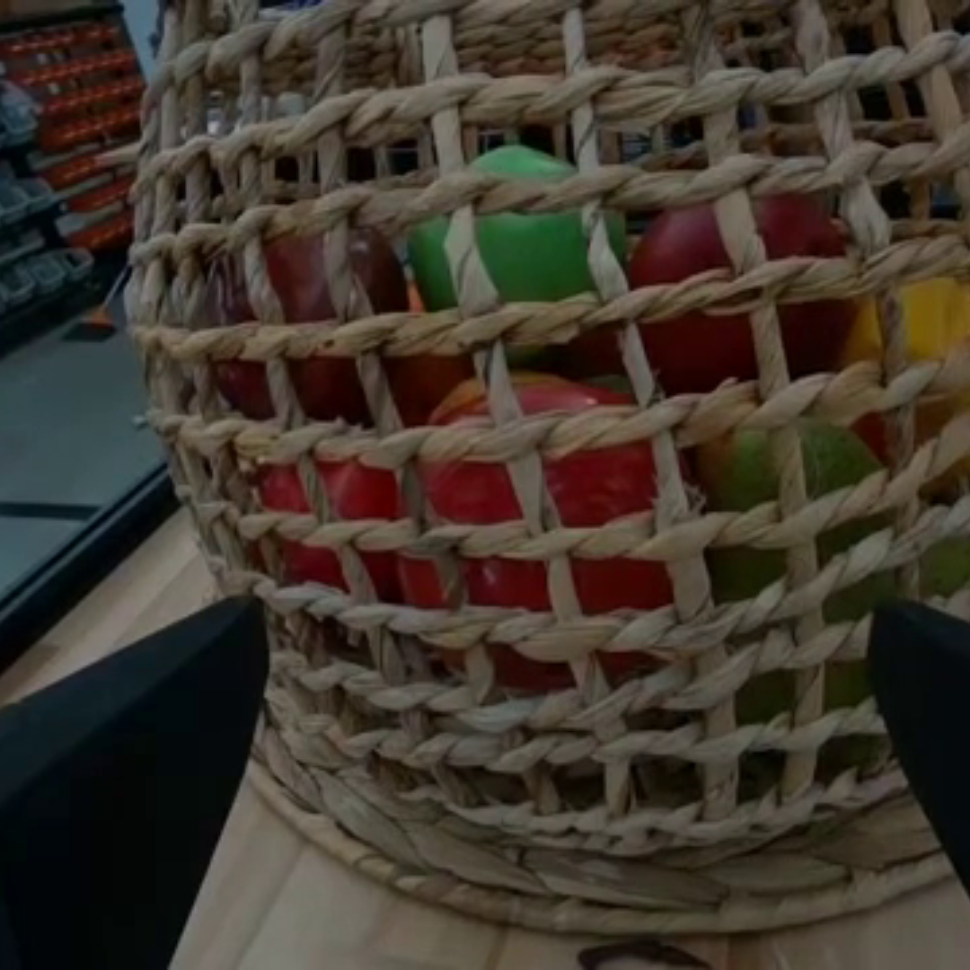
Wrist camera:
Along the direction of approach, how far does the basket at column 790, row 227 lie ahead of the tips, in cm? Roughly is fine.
9 centimeters.

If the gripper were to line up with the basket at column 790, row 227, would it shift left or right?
Right.

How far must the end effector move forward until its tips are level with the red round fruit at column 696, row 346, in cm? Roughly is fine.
8 centimeters.

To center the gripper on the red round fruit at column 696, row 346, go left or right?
Right.

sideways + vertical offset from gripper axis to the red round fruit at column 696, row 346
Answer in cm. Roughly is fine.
3 centimeters to the right, then 2 centimeters up.

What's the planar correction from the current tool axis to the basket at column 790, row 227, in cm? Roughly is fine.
5 centimeters to the right, then 5 centimeters up.

